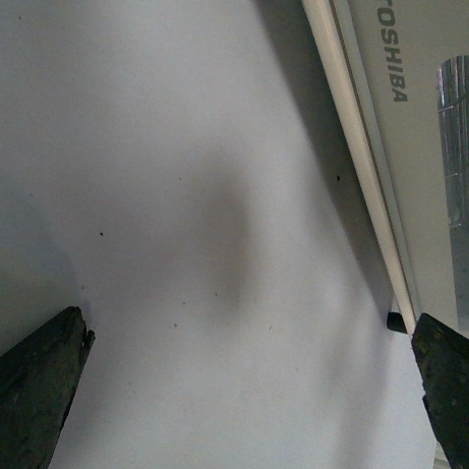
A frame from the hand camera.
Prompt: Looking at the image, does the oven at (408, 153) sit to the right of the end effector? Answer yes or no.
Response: Yes.

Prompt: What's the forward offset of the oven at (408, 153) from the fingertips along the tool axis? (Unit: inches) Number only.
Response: 3.7

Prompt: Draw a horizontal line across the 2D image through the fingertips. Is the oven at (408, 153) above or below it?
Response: Above.

